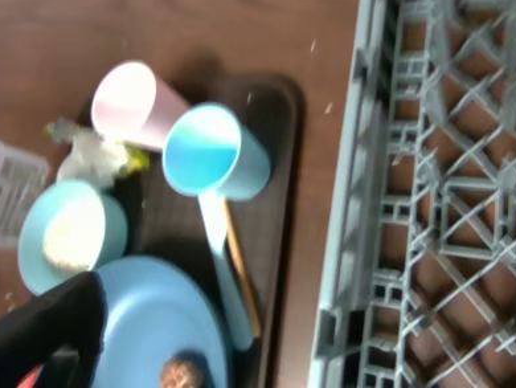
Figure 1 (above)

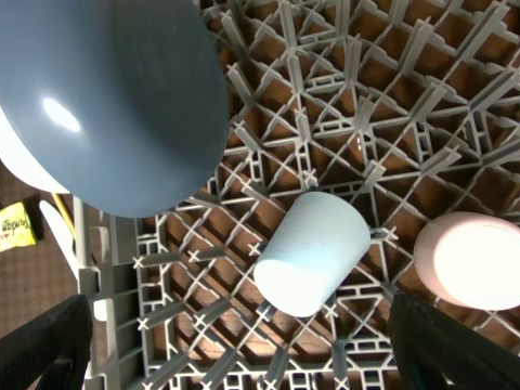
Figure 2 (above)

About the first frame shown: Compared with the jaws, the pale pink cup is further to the left in the image.
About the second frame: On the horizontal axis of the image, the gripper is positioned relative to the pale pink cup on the left.
